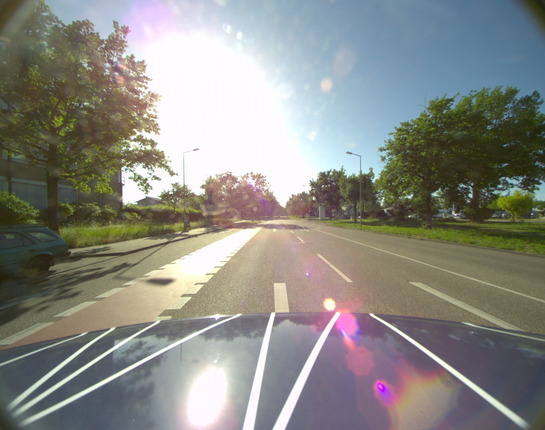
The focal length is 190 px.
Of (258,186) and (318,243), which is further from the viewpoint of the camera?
(258,186)

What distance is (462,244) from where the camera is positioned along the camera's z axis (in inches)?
401

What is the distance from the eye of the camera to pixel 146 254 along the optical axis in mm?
9154

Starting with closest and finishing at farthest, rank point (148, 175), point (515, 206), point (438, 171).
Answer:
1. point (438, 171)
2. point (148, 175)
3. point (515, 206)

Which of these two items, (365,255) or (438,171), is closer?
(365,255)

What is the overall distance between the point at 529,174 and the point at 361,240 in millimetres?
14480

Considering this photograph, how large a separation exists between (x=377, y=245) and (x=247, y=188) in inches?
1281

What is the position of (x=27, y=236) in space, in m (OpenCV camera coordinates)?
(-6.97, 0.56, 5.41)

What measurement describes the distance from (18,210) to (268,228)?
60.6ft

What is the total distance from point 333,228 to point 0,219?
83.7 feet

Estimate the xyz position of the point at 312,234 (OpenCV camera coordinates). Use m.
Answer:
(3.32, 1.46, 16.19)

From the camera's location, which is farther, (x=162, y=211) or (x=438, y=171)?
(x=162, y=211)

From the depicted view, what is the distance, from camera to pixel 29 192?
15.8 metres

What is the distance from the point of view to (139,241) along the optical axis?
1288 centimetres

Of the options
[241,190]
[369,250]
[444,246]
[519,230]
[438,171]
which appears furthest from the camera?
[241,190]

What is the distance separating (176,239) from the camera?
533 inches

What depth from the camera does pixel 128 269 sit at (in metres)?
6.62

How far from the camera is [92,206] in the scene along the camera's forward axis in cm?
1808

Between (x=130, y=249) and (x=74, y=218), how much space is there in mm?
13059

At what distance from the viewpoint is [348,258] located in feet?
23.7

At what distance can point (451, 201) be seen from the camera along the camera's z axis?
12.3 meters

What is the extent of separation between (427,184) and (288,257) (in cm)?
1250

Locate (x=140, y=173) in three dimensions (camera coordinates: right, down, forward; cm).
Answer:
(-1102, -356, 1583)
